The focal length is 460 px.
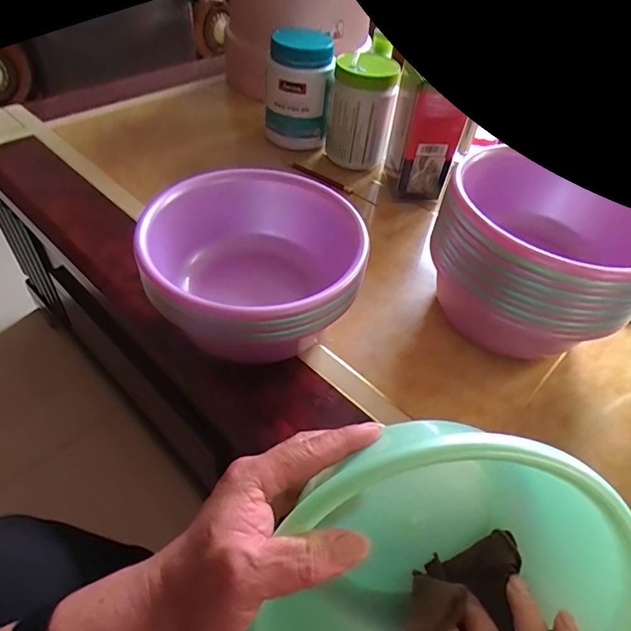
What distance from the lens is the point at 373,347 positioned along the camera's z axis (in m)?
0.522

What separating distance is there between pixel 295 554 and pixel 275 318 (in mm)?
208

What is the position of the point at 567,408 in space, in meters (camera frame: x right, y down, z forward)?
(0.266, 0.098, 0.487)

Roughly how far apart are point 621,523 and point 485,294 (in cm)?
27.7

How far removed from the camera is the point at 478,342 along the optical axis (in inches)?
21.20

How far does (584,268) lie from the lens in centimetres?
41.9

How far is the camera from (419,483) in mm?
327

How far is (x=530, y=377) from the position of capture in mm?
511

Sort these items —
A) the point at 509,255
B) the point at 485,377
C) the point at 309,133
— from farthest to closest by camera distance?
the point at 309,133 > the point at 485,377 > the point at 509,255

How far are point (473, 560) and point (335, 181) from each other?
1.917 ft

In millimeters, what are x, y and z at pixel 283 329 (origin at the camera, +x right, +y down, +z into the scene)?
(-28, 12, 400)

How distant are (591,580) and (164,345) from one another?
17.90 inches

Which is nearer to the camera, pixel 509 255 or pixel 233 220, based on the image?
pixel 509 255

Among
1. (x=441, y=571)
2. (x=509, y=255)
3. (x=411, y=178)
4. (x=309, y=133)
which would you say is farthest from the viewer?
(x=309, y=133)

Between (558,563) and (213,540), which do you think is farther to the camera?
(558,563)

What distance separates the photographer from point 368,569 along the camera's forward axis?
32.5cm

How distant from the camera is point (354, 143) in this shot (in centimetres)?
74.8

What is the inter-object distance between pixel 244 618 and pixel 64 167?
62.5 cm

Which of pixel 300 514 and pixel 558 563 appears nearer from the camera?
pixel 300 514

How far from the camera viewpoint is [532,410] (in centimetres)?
48.1

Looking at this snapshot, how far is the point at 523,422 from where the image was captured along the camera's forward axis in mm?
470

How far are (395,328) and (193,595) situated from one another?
0.378 meters

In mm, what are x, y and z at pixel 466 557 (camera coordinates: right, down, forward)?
(109, 175, 334)
